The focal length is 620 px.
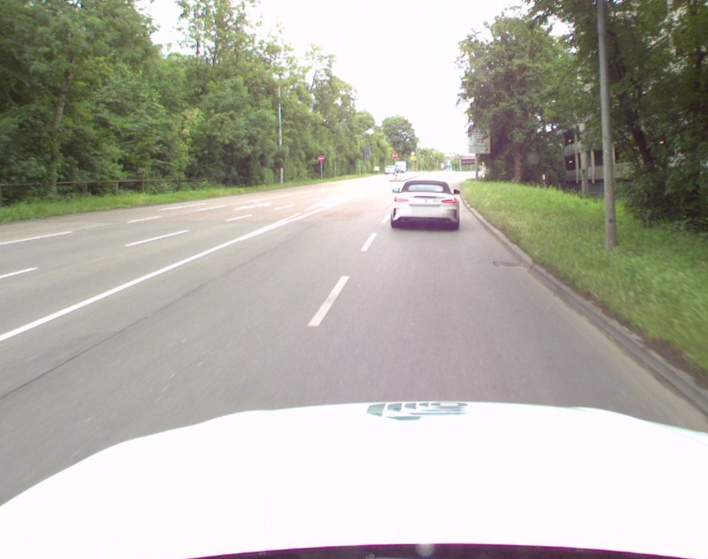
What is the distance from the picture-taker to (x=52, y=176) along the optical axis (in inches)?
982

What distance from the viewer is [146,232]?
16.3 metres

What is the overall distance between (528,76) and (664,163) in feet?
96.1

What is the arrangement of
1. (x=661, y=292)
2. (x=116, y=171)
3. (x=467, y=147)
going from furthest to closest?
(x=467, y=147) → (x=116, y=171) → (x=661, y=292)

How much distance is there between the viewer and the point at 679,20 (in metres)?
14.4

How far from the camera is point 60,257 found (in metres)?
11.7

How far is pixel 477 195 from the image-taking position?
28.0 m

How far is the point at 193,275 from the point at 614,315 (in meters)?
6.03

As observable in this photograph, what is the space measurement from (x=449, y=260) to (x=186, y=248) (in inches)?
207

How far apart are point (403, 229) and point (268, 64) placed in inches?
1486

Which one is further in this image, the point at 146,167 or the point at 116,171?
the point at 146,167

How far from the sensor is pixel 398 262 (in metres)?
10.8

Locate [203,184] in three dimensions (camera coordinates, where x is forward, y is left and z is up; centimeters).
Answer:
(3812, 904, 576)

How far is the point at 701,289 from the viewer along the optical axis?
5870mm

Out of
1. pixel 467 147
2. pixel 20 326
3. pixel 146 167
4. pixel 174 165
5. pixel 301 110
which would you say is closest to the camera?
pixel 20 326

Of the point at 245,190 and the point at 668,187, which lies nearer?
the point at 668,187

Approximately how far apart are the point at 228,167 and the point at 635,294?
125 feet

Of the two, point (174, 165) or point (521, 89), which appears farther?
point (521, 89)

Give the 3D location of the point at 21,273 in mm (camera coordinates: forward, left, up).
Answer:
(9944, 4955, 150)

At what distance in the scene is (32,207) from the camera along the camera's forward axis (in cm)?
2161

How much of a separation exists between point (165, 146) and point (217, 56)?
14.1m

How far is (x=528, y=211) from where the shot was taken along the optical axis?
18.3 metres

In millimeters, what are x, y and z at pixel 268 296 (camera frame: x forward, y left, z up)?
(8025, 1040, -181)
